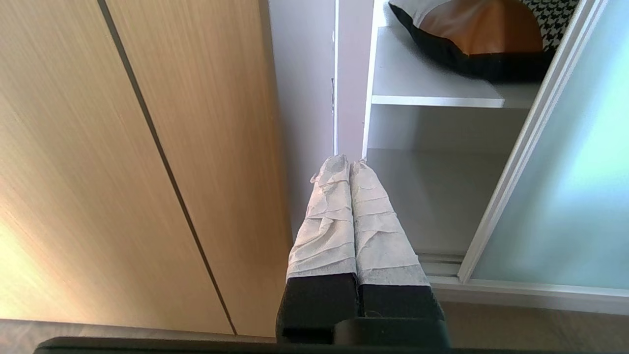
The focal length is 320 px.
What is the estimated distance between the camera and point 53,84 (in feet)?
1.266

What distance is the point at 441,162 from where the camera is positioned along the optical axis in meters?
1.110

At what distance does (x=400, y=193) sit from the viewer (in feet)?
3.295

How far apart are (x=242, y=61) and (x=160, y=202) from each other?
0.925 ft

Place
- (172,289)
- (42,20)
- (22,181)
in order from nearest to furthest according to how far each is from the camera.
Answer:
(42,20) < (22,181) < (172,289)

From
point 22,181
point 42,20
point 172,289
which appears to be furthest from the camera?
point 172,289

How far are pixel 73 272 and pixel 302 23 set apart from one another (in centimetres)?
68.0

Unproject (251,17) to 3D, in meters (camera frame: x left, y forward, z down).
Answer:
(0.064, 0.319, -0.167)

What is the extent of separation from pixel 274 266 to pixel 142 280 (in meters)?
0.296

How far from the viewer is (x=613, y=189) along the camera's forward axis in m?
0.624

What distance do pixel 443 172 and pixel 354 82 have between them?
27.51 inches

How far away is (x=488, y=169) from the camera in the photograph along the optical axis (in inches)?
42.54

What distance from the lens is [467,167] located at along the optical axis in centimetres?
108.9

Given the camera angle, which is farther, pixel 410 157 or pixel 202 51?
pixel 410 157

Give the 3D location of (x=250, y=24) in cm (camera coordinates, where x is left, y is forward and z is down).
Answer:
(6.5, 32.4, -16.1)

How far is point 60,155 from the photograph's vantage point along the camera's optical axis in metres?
0.458

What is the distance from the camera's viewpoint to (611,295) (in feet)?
2.728

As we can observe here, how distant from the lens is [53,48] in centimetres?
35.7

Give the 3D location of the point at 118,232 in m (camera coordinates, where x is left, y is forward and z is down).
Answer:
(0.348, 0.564, 0.088)

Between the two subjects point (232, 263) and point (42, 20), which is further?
point (232, 263)

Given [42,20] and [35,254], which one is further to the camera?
[35,254]

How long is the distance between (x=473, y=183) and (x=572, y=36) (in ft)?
2.108

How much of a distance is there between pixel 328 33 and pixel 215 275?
489mm
